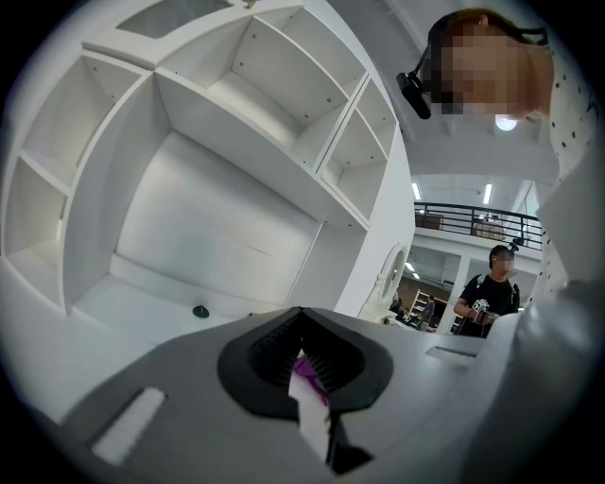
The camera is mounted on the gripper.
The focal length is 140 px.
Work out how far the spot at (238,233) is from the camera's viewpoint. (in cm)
46.8 cm
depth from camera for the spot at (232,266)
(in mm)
470 mm
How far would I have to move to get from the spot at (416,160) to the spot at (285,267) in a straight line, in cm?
542.2 cm
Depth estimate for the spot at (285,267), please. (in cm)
60.2 cm
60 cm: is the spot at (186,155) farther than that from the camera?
no
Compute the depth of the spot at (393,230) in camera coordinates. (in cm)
120.2 cm
